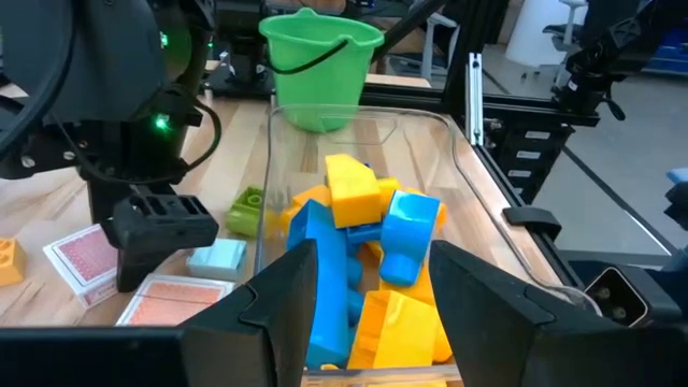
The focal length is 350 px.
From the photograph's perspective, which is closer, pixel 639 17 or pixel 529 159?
pixel 639 17

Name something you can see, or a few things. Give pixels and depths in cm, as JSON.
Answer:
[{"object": "brick-filled tub", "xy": [389, 239], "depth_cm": 23.8}]

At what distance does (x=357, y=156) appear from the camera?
47.6 cm

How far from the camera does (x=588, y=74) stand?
599 millimetres

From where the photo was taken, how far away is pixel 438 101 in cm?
62.3

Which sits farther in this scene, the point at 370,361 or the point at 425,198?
the point at 425,198

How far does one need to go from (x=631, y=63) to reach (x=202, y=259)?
2.304 feet

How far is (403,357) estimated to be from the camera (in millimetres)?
197

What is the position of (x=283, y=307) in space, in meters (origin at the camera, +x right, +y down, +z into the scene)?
(-0.012, 0.021, 0.066)

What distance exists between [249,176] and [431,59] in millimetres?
2225

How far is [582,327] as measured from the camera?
5.7 cm

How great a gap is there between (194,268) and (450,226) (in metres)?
0.26

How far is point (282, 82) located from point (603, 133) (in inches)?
127.48

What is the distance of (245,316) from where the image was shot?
6.0cm

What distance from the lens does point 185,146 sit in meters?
0.45

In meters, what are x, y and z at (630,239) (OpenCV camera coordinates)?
(1.468, 0.217, 1.777)

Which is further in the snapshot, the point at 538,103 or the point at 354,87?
the point at 538,103

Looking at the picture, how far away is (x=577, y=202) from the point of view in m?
2.00
